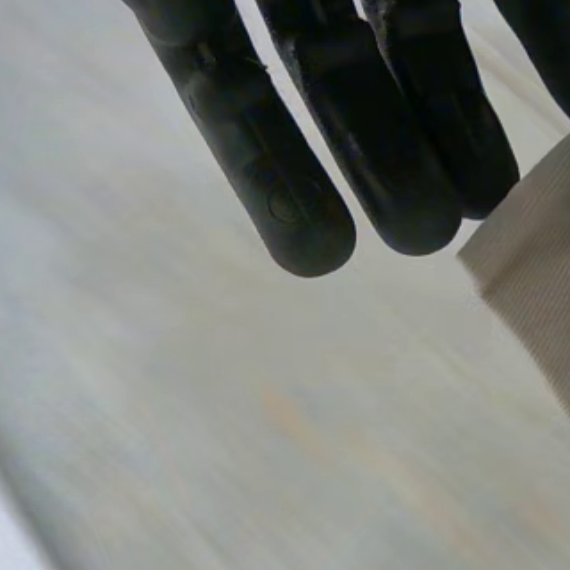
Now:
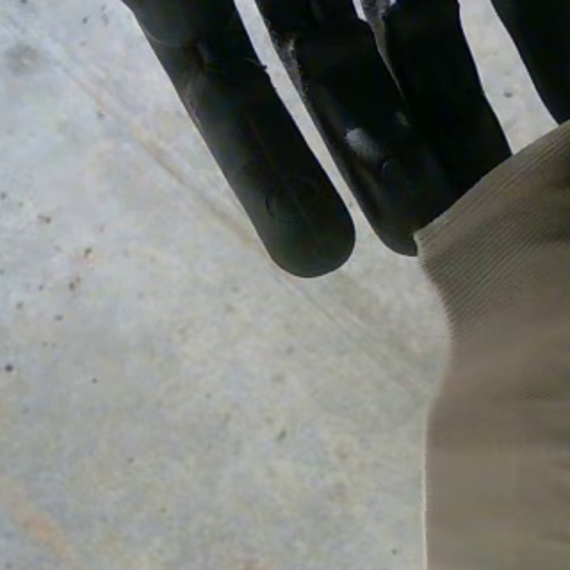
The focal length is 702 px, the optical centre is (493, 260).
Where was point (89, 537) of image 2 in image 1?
[343, 436]
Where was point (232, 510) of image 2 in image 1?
[504, 418]
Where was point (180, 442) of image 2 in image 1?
[440, 331]
